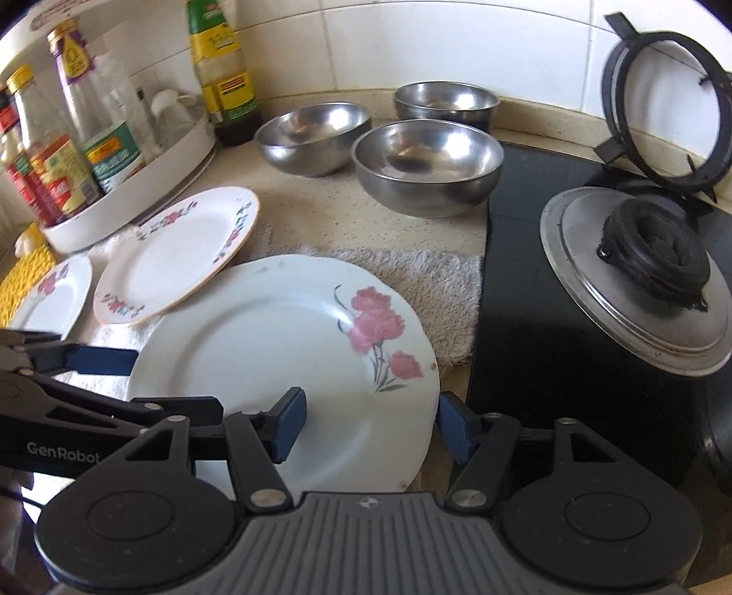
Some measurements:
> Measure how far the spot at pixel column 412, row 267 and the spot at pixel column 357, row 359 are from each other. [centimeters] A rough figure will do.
8
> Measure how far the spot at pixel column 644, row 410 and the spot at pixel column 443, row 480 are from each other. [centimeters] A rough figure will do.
13
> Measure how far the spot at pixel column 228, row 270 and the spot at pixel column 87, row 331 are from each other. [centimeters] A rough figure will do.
16
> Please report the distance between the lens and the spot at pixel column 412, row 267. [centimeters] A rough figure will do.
23
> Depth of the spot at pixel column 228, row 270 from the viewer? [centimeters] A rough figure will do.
22
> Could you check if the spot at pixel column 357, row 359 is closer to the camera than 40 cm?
Yes.
